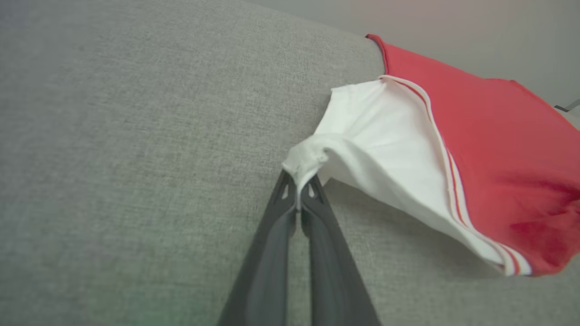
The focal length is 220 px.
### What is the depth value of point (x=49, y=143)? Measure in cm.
9.9 centimeters

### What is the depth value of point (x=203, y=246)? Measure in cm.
9.3 centimeters

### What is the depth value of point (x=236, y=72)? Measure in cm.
15.8 centimeters

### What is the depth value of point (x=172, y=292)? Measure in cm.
8.2 centimeters

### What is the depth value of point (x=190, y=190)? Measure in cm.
10.3 centimeters

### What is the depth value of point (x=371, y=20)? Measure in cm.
47.7 centimeters

